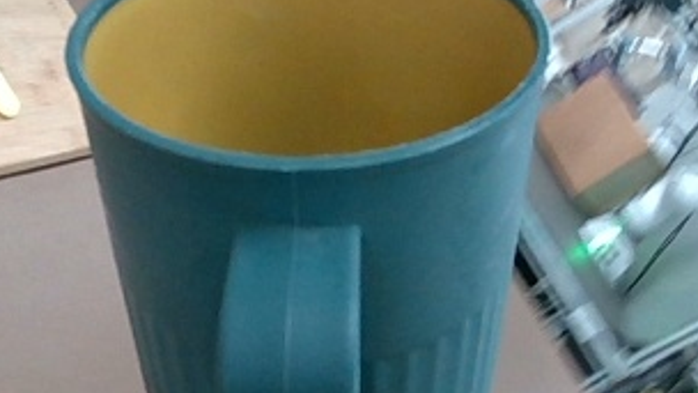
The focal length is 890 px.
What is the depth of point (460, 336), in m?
0.141
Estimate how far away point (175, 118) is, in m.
0.171
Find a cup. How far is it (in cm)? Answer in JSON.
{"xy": [311, 109], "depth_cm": 19.3}
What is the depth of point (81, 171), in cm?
63.2
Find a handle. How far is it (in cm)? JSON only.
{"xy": [290, 309], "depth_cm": 11.2}
